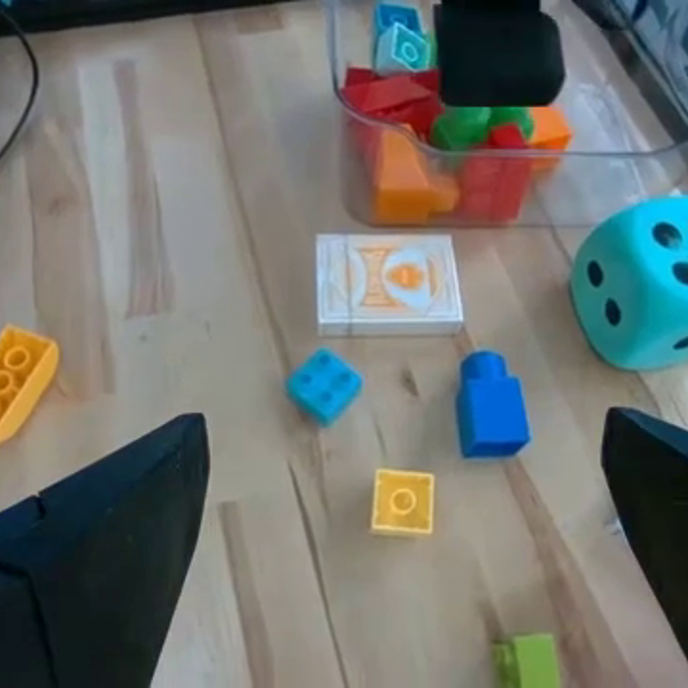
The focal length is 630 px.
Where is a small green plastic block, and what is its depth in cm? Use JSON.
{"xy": [461, 125], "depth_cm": 40.2}
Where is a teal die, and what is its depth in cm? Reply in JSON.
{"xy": [667, 283], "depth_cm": 33.8}
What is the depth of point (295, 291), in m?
0.411
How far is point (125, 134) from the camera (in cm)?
46.1
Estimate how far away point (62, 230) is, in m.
0.419
